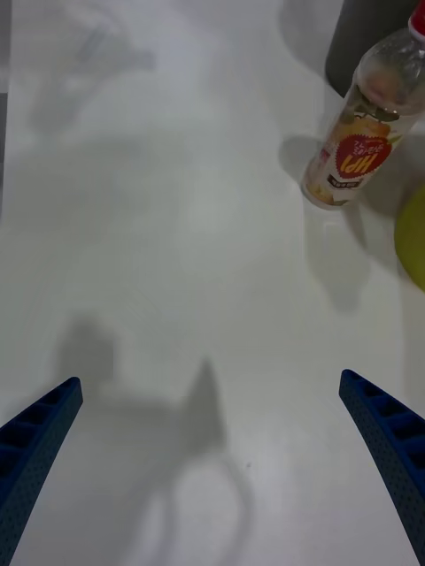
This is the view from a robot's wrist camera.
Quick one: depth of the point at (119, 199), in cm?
About 37.1 centimeters.

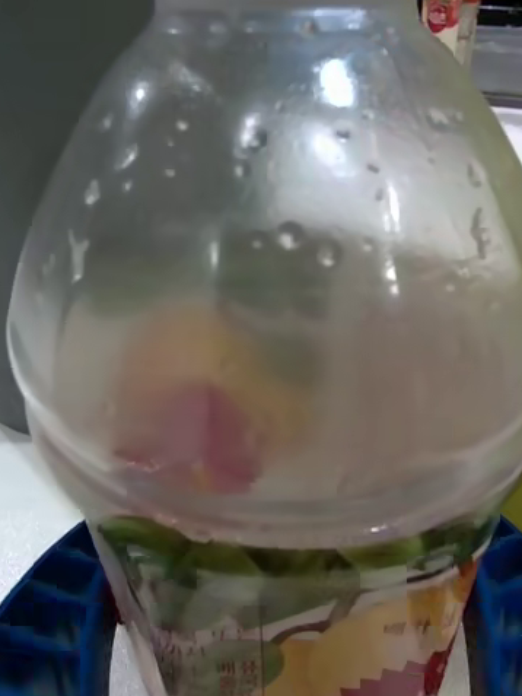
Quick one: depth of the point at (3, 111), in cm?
About 16.2 centimeters.

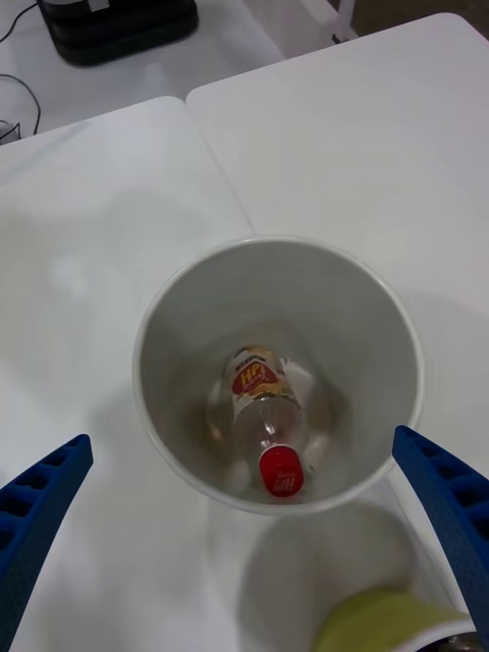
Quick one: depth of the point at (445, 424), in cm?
About 48.4 centimeters.

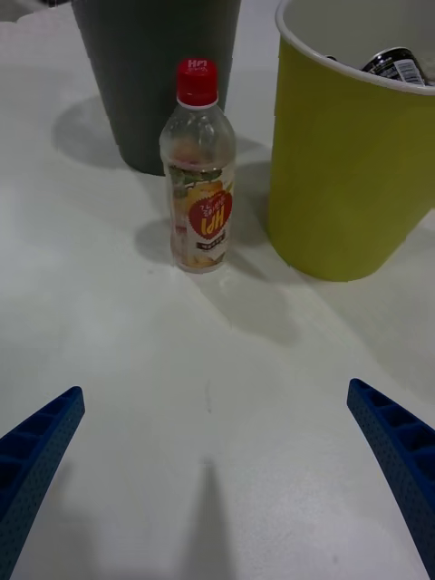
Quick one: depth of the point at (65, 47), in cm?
About 73.0 centimeters.

